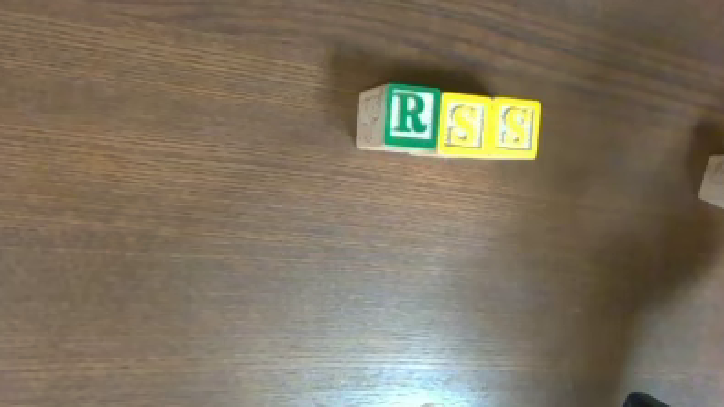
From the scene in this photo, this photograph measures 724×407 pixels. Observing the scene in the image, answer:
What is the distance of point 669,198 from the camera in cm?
41.8

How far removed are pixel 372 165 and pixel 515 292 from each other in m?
0.122

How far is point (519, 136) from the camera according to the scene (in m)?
0.325

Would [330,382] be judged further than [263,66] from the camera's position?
Yes

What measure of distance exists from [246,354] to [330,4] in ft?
0.605

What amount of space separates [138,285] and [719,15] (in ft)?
1.328

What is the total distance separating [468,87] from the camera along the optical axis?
0.346 metres

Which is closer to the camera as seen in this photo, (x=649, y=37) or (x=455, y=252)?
(x=455, y=252)

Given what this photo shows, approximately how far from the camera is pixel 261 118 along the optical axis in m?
0.296

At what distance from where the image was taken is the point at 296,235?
30.7 centimetres

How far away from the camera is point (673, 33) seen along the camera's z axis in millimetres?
410

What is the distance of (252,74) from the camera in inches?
11.52

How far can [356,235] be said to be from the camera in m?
0.322

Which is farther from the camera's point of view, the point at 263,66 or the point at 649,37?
the point at 649,37

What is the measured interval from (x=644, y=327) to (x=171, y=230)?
0.317 meters

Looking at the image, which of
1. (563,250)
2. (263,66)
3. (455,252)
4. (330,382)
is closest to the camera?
(263,66)

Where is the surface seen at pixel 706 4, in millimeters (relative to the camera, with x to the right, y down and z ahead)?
(220, -128, 420)

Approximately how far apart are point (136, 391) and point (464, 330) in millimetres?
188

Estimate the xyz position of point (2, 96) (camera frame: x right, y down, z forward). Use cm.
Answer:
(-15.8, -4.7, 24.4)

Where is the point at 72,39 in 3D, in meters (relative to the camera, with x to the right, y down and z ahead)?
(-0.130, -0.074, 0.256)

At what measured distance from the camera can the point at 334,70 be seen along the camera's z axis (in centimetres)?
31.1

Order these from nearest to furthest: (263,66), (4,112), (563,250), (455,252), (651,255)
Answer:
1. (4,112)
2. (263,66)
3. (455,252)
4. (563,250)
5. (651,255)

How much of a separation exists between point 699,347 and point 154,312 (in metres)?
0.373
